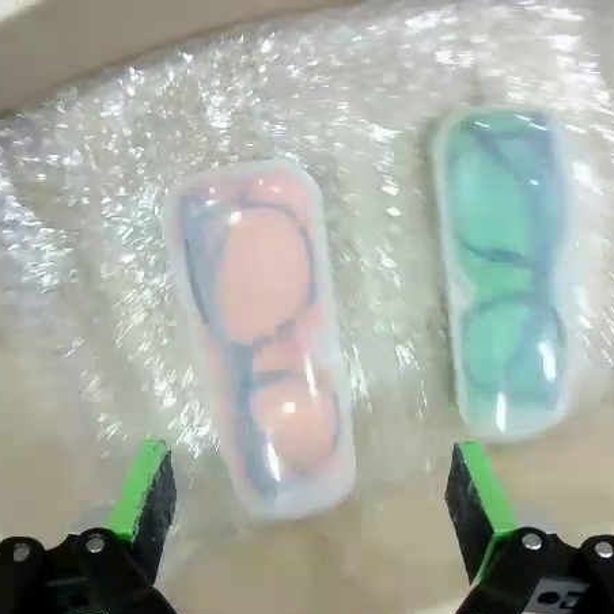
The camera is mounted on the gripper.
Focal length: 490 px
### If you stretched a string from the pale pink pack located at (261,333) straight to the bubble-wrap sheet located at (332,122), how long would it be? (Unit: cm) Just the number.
9.8

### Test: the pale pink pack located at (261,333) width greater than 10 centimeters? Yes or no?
no

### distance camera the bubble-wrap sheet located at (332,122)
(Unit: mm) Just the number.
191

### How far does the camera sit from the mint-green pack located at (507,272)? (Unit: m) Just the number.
0.204

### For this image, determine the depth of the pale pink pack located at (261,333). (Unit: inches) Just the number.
8.8

